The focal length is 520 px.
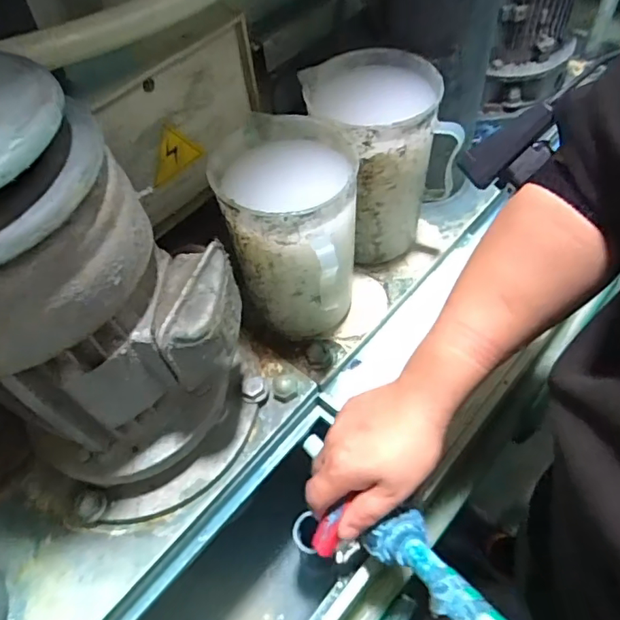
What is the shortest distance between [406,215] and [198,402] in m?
0.29

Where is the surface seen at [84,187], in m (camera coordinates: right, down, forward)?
(-0.124, -0.067, 0.285)

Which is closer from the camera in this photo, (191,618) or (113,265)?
(113,265)

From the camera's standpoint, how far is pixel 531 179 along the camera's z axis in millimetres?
361

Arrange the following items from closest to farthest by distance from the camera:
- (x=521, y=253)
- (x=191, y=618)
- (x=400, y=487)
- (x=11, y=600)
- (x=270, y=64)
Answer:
(x=521, y=253), (x=400, y=487), (x=11, y=600), (x=270, y=64), (x=191, y=618)

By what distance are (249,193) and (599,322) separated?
1.120 feet

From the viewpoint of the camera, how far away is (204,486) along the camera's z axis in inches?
19.08

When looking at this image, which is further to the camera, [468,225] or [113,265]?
[468,225]

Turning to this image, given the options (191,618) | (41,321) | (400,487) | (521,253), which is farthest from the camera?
(191,618)

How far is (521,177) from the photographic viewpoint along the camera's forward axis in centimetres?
36.4

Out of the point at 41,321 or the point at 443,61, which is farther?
the point at 443,61

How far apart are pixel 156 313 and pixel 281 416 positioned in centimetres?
20.2

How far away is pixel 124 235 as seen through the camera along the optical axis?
0.33 metres

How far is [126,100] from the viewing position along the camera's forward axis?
474mm

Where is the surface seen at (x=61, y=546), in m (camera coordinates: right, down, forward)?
(-0.228, 0.217, 0.476)

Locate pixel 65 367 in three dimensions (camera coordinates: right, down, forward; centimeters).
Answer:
(-16.2, 3.8, 34.4)

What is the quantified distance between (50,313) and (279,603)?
599 mm

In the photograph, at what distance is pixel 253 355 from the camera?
0.56m

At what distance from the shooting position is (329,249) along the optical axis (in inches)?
16.88

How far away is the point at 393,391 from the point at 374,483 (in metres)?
0.07

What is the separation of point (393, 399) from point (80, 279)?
23.9cm

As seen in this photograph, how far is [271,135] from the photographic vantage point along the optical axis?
0.49 meters

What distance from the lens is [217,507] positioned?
503 millimetres
